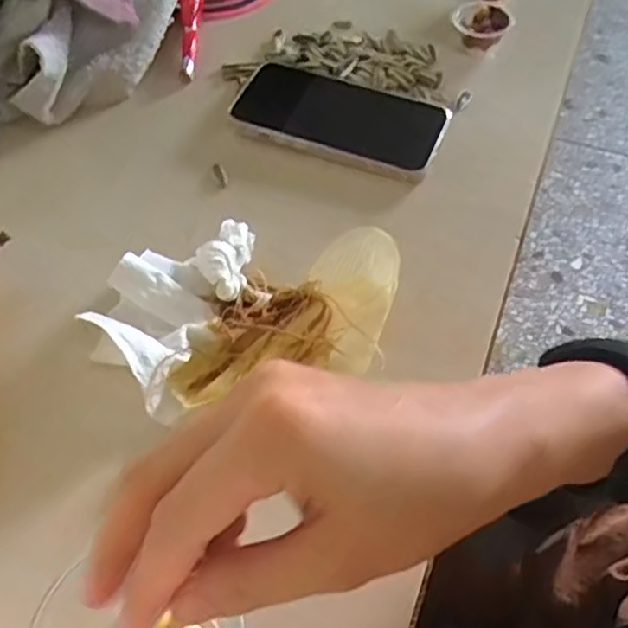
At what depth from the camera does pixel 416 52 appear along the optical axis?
49.3cm

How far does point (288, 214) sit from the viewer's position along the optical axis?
42.4cm

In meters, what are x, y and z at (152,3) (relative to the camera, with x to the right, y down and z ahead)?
(-0.115, -0.221, 0.466)

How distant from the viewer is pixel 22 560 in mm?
314

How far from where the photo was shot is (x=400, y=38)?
0.502 meters

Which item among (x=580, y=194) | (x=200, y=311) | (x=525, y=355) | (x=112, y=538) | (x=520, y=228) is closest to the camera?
(x=112, y=538)

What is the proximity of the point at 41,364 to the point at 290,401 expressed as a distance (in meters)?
0.231

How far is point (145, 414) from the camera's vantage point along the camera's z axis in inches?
13.40

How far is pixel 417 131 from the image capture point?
1.546ft

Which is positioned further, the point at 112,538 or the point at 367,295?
the point at 367,295

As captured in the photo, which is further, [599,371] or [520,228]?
[520,228]

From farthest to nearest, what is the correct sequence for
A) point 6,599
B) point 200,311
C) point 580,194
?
point 580,194
point 200,311
point 6,599

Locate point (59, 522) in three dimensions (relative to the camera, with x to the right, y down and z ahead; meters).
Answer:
(-0.125, 0.102, 0.322)

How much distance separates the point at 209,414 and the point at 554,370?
136 mm

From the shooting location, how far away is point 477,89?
20.34 inches

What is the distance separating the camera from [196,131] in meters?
0.455

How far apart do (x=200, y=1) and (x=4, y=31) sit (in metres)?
0.151

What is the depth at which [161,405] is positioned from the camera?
1.112 ft

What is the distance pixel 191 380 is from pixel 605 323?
1027 mm

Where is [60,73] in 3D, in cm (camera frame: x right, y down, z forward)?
(-16.7, -15.9, 43.3)

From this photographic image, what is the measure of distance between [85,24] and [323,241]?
22.7 centimetres

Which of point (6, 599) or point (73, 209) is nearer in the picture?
point (6, 599)

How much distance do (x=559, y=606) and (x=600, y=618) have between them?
0.086ft
